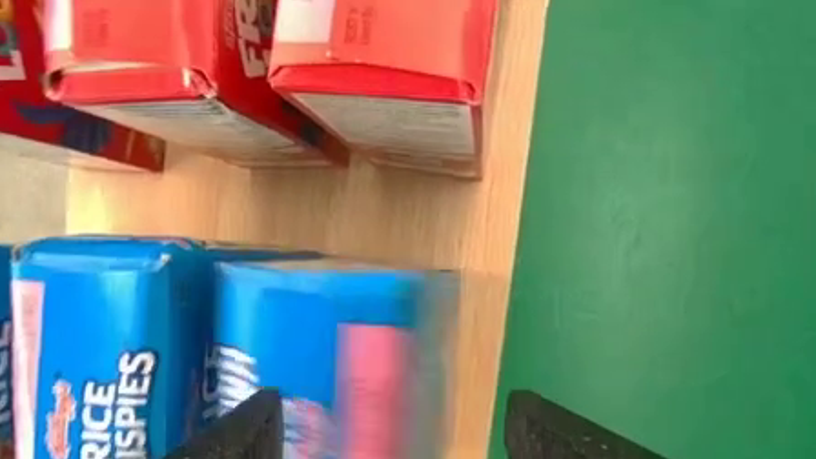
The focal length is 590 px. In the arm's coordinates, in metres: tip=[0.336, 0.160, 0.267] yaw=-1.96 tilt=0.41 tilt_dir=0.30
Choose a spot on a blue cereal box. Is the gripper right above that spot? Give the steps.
Blue cereal box: pixel (330, 325)
Going straight down, the gripper lands at: (402, 407)
Error right in the picture ≈ -0.014 m
Error up in the picture ≈ 0.017 m
Picture right, in the arm's axes = (cos(yaw), sin(yaw)) = (cos(-1.96), sin(-1.96)) = (-0.379, -0.925)
Picture up, in the arm's axes = (-sin(yaw), cos(yaw)) = (0.925, -0.379)
Move = error right × picture right + error up × picture up = -0.014 × (-0.379, -0.925) + 0.017 × (0.925, -0.379) = (0.021, 0.007) m
Goal = tip + move = (0.336, 0.160) + (0.021, 0.007) = (0.357, 0.167) m
Length of the move = √(0.021² + 0.007²) = 0.022 m
Lined up (within 0.02 m)? 0.022 ≥ 0.02, so no
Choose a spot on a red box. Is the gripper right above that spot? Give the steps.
Red box: pixel (383, 42)
Going straight down, the gripper lands at: (402, 407)
Error right in the picture ≈ -0.002 m
Error up in the picture ≈ 0.069 m
Picture right, in the arm's axes = (cos(yaw), sin(yaw)) = (cos(-1.96), sin(-1.96)) = (-0.379, -0.925)
Picture up, in the arm's axes = (-sin(yaw), cos(yaw)) = (0.925, -0.379)
Move = error right × picture right + error up × picture up = -0.002 × (-0.379, -0.925) + 0.069 × (0.925, -0.379) = (0.065, -0.024) m
Goal = tip + move = (0.336, 0.160) + (0.065, -0.024) = (0.401, 0.136) m
Length of the move = √(0.065² + (-0.024)²) = 0.069 m
Lined up (within 0.02 m)? 0.069 ≥ 0.02, so no
